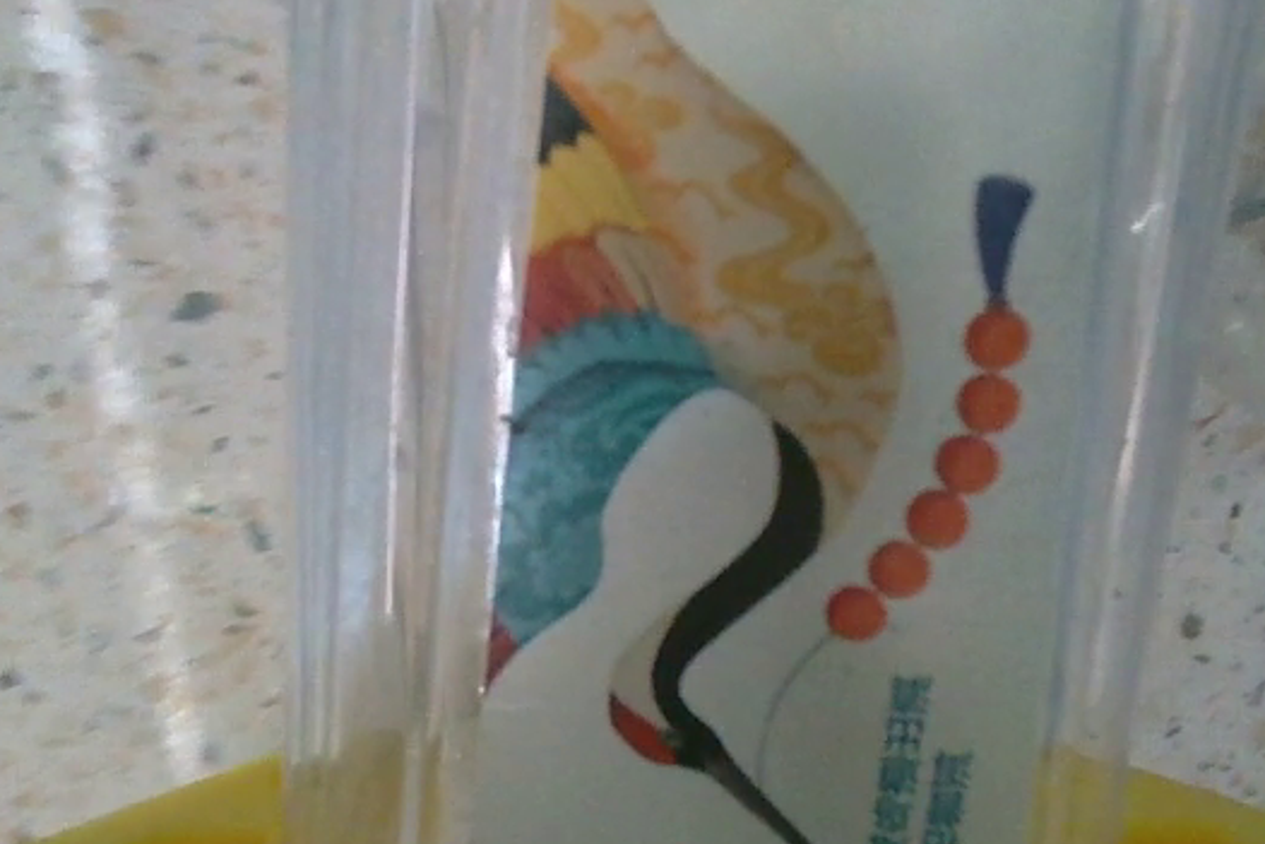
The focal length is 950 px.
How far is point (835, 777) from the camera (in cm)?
6.0
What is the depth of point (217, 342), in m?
0.11
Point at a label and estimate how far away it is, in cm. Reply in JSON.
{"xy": [826, 147], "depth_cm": 5.5}
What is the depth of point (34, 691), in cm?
11.5
